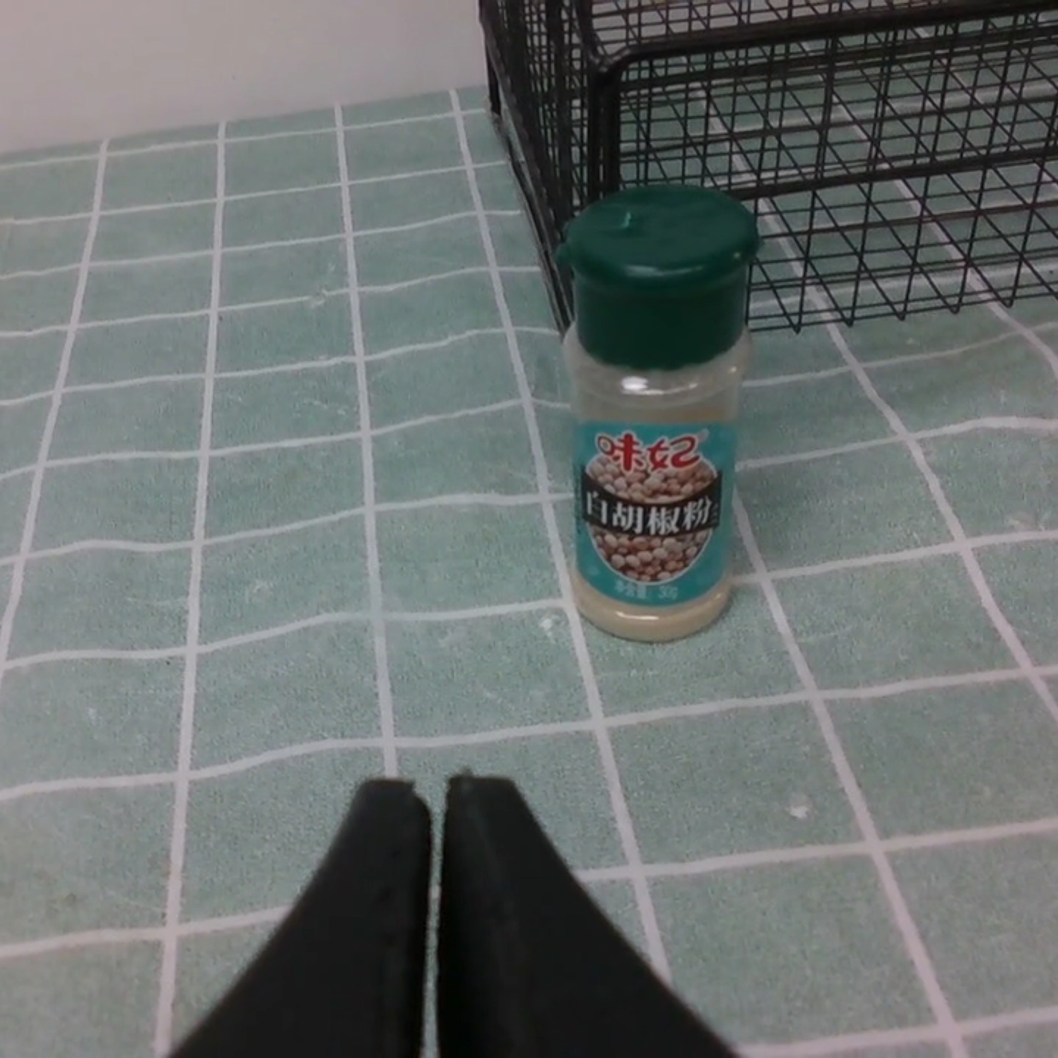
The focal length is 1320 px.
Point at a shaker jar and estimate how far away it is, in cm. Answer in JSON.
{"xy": [656, 425], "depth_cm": 26.7}
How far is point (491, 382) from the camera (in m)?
0.392
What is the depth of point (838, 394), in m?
0.372
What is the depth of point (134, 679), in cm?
31.6
